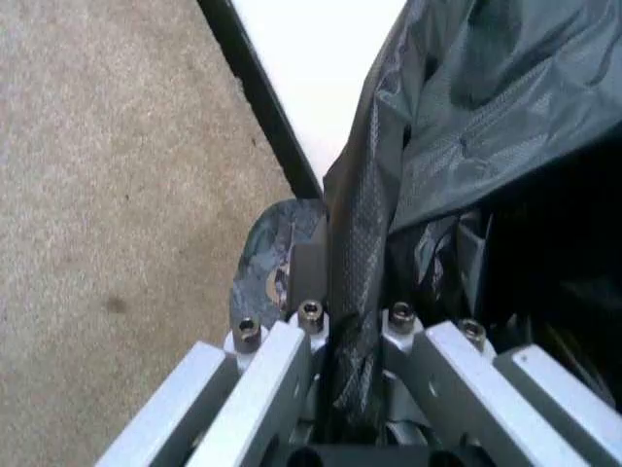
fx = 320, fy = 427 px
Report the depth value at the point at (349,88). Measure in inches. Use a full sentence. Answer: Looking through the camera, the point at (349,88) is about 17.5 in away.
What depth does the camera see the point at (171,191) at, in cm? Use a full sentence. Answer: Measured from the camera, the point at (171,191) is 39.6 cm away.
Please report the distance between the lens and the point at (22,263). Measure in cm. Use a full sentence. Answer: The camera sees the point at (22,263) at a depth of 27.9 cm.
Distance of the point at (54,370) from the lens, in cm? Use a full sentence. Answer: The point at (54,370) lies at roughly 27.3 cm from the camera.
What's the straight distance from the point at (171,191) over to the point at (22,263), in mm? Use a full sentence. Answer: The straight-line distance between the point at (171,191) and the point at (22,263) is 155 mm.
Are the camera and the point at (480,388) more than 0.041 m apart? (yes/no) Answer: Yes
